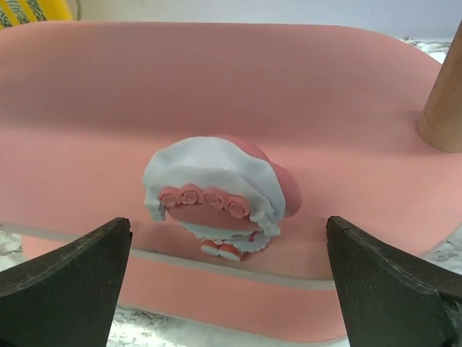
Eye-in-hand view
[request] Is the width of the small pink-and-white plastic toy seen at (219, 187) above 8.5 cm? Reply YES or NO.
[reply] NO
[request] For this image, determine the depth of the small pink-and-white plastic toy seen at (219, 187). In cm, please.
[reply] 10.7 cm
